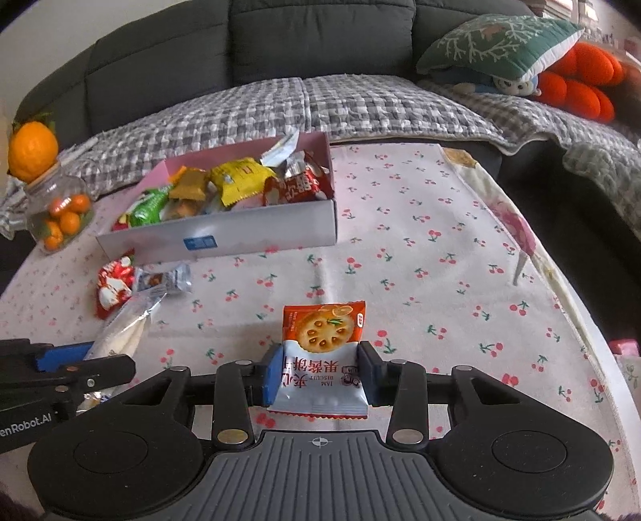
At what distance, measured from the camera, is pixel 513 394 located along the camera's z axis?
0.07 m

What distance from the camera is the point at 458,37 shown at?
50.7 centimetres

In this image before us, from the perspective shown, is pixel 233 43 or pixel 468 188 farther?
pixel 233 43

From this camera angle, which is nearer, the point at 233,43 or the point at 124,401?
the point at 124,401

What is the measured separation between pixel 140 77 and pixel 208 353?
1.01 meters

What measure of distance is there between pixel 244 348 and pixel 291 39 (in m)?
0.87

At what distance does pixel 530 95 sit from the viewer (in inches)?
19.40

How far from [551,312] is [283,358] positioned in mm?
202

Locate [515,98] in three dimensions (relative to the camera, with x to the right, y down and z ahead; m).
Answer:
(0.404, -0.371, 0.442)

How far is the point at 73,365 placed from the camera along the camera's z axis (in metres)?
0.11

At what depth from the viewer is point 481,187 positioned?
12.64 inches

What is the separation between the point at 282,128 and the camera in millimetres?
402

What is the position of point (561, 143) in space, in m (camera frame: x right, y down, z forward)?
(0.452, -0.250, 0.383)

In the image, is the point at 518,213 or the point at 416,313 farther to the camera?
the point at 518,213

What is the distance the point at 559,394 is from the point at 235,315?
0.773 ft

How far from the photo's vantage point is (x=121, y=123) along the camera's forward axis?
2.441 ft

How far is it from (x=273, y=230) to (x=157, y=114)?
2.609 ft

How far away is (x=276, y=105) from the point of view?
1.394 feet

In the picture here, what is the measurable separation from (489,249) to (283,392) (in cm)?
21.6

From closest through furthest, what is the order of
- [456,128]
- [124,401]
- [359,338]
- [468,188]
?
[124,401], [359,338], [468,188], [456,128]

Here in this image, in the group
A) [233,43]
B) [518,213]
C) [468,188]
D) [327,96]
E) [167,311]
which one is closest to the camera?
[167,311]

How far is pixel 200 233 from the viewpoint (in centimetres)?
24.8

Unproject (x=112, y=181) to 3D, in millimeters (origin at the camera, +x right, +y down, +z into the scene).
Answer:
(-361, -166, 408)
